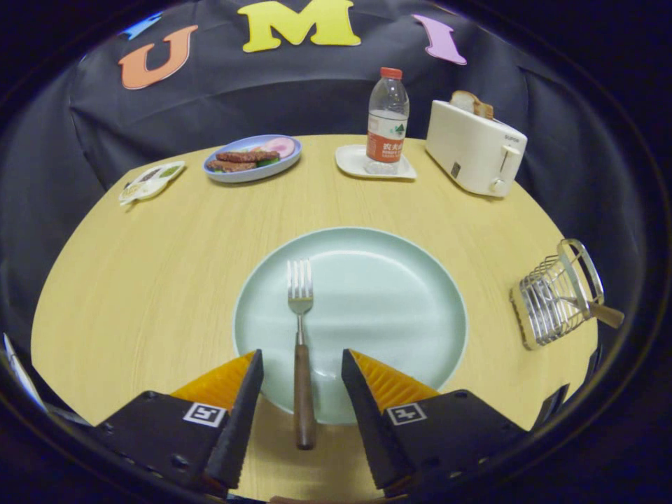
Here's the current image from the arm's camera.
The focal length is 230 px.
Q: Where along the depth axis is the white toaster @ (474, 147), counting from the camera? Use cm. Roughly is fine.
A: Around 28 cm.
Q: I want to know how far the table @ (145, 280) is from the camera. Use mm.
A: Around 220 mm.
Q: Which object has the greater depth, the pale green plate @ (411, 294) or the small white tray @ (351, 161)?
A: The small white tray.
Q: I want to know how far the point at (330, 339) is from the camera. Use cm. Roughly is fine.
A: Around 18 cm.
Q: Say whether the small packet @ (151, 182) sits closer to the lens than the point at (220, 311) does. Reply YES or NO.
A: NO.
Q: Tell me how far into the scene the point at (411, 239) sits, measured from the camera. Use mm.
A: Around 280 mm.
